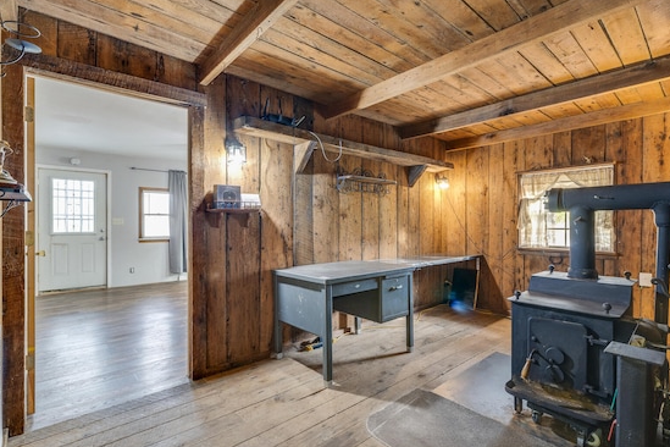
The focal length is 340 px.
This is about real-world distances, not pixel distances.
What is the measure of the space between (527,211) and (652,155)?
1200 mm

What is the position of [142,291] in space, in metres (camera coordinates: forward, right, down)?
(5.93, -3.33, 1.17)

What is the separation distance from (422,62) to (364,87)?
0.61 m

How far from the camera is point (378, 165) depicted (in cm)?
400

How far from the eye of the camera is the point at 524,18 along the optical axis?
1976 mm

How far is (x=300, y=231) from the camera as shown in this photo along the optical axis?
3.21 metres

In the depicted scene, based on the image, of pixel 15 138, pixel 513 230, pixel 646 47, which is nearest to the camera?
pixel 15 138

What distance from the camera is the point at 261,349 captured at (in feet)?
9.59

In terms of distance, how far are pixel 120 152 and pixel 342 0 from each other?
5728 mm

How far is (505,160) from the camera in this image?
14.0 feet

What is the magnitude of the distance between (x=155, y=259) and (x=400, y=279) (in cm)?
554

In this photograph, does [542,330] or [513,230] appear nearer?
[542,330]

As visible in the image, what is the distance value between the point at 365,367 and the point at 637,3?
2744 mm

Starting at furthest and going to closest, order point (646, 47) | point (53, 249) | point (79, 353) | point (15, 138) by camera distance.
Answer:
point (53, 249) > point (79, 353) > point (646, 47) > point (15, 138)

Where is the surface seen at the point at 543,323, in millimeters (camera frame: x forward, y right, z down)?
(1995, 1227, 585)

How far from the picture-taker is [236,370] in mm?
2708

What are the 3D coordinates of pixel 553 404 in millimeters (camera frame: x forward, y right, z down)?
(1808, 1170, 970)

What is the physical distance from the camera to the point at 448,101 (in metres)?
3.40

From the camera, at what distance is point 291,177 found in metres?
3.16

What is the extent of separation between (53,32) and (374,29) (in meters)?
1.89

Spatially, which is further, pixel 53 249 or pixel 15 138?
pixel 53 249

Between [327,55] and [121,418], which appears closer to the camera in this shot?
[121,418]

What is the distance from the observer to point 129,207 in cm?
649
